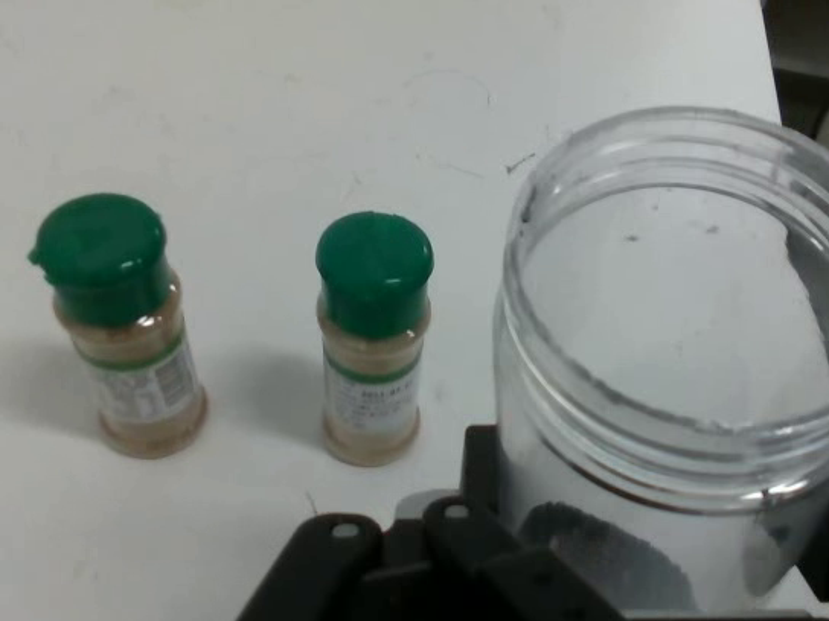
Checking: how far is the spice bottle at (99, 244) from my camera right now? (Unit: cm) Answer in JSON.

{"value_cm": 27}

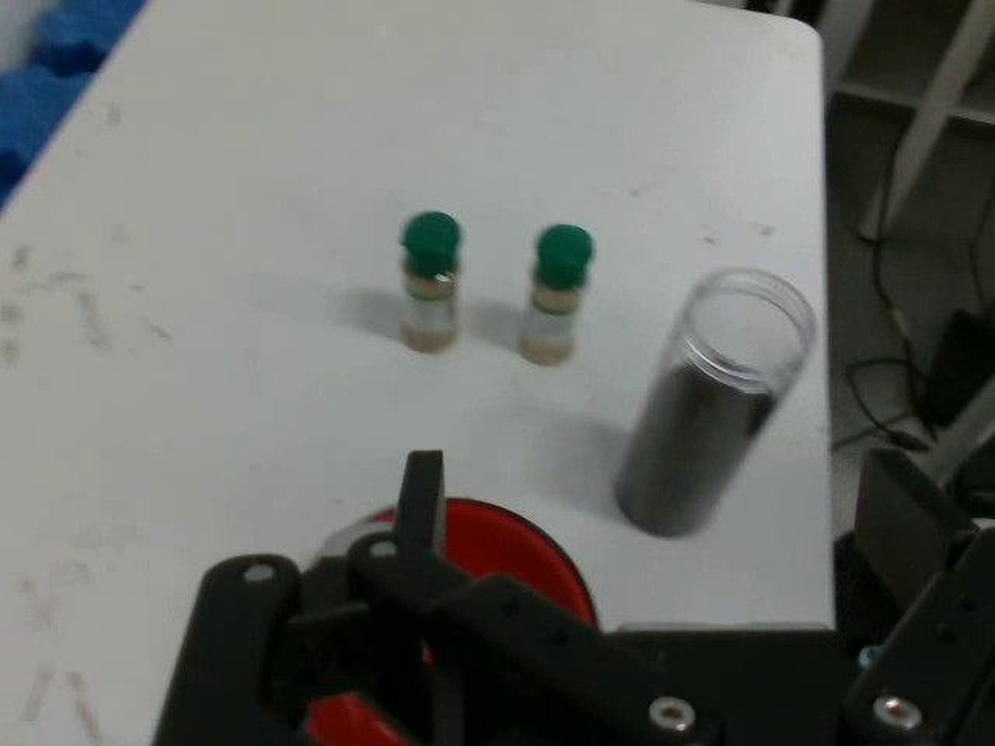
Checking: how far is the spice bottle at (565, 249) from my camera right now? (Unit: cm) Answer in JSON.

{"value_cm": 56}

